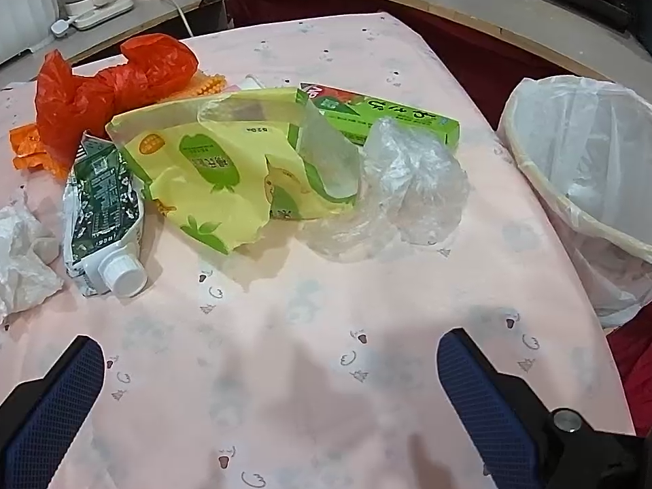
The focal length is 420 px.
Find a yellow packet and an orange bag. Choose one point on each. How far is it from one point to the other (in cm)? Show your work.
Yellow packet: pixel (226, 163), depth: about 25.7 cm
Orange bag: pixel (71, 105), depth: about 29.2 cm
Difference across the image: about 13.7 cm
Depth difference = 29.2 - 25.7 = 3.5 cm
Distance = sqrt(difference across the image^2 + depth difference^2) = sqrt(13.7^2 + 3.5^2) = 14.1 cm
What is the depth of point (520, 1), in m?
0.505
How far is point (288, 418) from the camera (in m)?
0.210
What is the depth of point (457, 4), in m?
0.498
